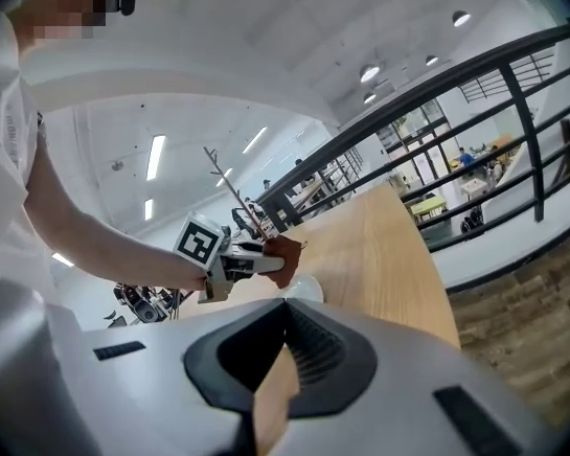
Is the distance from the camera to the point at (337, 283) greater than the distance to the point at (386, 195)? No.
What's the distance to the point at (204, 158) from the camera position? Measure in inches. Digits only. 160.7
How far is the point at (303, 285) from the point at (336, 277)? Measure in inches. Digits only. 2.5
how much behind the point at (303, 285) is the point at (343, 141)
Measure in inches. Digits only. 10.8
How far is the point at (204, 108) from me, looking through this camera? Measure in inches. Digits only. 102.0
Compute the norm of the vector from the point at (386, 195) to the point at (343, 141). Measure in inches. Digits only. 11.3
